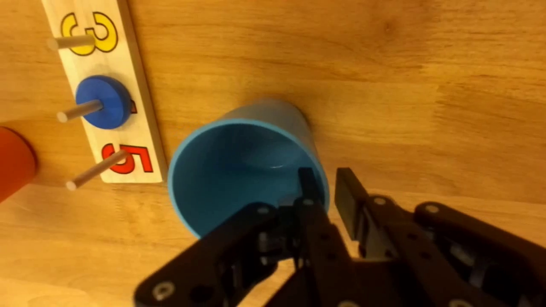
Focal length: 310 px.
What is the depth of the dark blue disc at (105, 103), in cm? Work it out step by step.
Physical size ≈ 3.7 cm
Endpoints: (91, 76), (117, 127)
Size in pixels = sqrt((117 - 91)^2 + (127 - 76)^2) = 57 px
Distance = focal length * physical size / size in pixels = 310 * 3.7 / 57 = 20.1 cm
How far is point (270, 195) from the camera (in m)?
0.212
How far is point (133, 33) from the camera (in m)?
0.212
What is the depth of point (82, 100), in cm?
21.7
